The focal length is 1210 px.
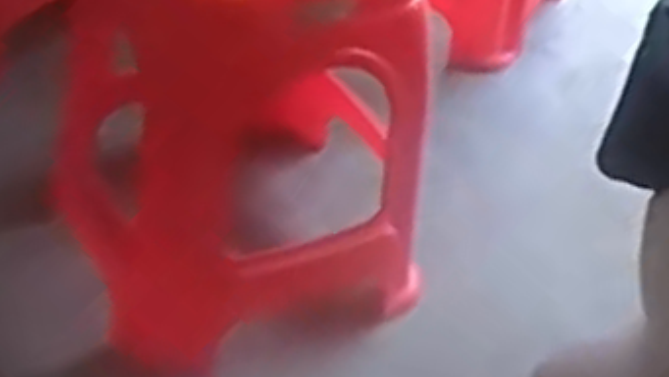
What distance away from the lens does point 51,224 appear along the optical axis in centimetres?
141.9

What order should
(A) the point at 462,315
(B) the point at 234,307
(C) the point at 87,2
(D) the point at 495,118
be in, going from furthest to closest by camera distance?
1. (D) the point at 495,118
2. (C) the point at 87,2
3. (A) the point at 462,315
4. (B) the point at 234,307

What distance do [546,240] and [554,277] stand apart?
9.9 centimetres

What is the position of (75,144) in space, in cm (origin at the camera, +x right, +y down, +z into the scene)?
(-30.9, -5.2, 143.0)

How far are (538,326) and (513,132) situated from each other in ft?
1.451

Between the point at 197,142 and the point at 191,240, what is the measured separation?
0.115 meters

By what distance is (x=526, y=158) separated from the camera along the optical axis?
1.894 meters

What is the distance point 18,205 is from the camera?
1.418 m

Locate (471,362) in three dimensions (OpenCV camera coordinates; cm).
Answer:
(15.8, 19.9, 142.2)

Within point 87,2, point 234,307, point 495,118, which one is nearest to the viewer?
point 234,307

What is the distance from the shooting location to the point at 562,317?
1611mm

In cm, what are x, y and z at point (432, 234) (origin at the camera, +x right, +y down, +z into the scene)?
(13.0, 6.1, 163.2)

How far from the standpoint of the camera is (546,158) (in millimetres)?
1902

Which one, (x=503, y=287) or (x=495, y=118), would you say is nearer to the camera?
(x=503, y=287)

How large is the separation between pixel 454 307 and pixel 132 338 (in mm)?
396

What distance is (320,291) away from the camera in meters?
1.366

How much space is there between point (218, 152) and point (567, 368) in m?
0.514

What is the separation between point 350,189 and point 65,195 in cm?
40.7

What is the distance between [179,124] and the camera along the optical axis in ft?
4.381

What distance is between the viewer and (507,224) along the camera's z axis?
1.790 metres

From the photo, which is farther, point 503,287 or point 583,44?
point 583,44

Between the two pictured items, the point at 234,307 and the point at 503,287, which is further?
the point at 503,287

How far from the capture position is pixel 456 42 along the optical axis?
73.08 inches
